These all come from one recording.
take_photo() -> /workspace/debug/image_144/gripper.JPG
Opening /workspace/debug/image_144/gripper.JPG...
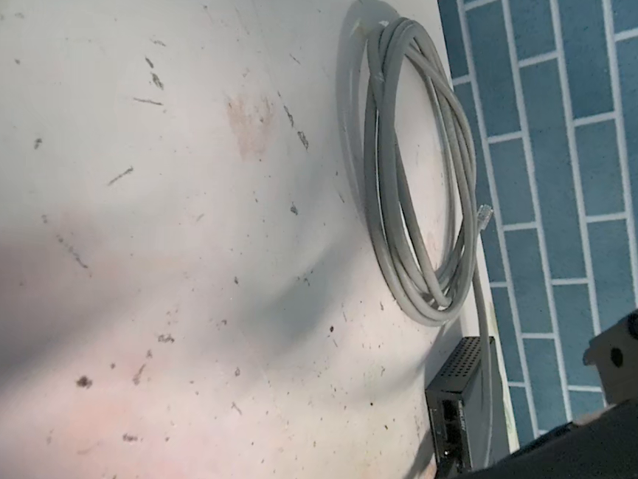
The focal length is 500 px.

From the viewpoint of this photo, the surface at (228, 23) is 0.186 m away.
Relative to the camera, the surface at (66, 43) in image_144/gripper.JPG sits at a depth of 0.131 m.
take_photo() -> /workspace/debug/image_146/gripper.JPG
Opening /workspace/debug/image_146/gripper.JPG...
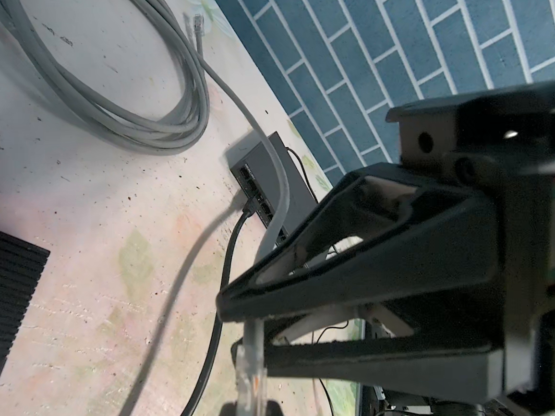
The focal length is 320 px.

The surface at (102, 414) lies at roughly 0.177 m from the camera.
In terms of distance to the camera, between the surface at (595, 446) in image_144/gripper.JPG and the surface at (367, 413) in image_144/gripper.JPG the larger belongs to the surface at (367, 413) in image_144/gripper.JPG.
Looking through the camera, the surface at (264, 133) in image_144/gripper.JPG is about 0.198 m away.
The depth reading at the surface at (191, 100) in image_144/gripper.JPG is 0.166 m.
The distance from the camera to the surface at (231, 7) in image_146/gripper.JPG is 0.530 m.
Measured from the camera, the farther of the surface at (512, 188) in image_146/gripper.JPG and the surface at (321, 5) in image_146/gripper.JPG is the surface at (321, 5) in image_146/gripper.JPG.
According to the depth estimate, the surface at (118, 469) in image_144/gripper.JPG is 0.131 m from the camera.
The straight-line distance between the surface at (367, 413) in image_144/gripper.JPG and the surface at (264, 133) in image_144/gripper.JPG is 0.138 m.
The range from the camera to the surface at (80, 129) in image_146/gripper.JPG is 0.228 m.
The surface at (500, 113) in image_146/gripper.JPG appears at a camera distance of 0.094 m.
